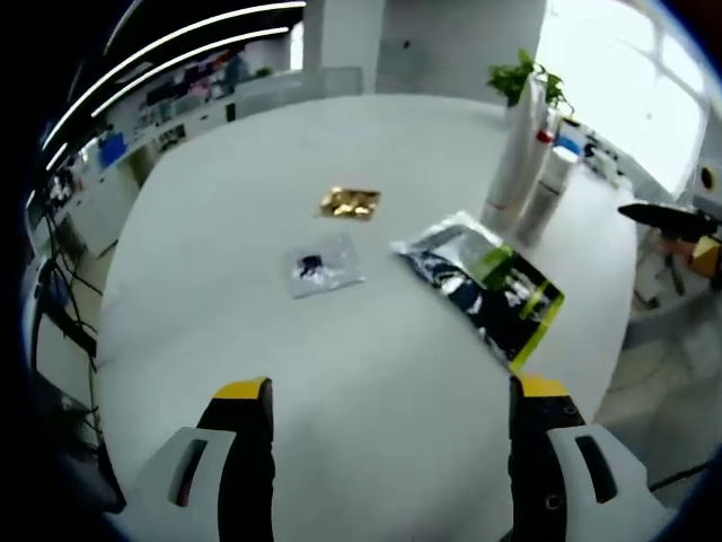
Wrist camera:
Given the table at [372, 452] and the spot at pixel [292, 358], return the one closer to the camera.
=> table at [372, 452]
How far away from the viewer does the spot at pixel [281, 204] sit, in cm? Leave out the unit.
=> 27.2
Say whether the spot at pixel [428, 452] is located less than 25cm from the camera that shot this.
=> Yes.
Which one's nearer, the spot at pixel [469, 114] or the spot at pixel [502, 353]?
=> spot at pixel [502, 353]
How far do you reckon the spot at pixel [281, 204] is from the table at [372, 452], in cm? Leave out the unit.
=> 27.9
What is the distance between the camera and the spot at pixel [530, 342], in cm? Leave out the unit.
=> 17.4
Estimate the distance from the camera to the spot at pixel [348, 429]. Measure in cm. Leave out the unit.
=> 13.1
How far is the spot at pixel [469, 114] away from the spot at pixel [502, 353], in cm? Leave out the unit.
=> 96.2
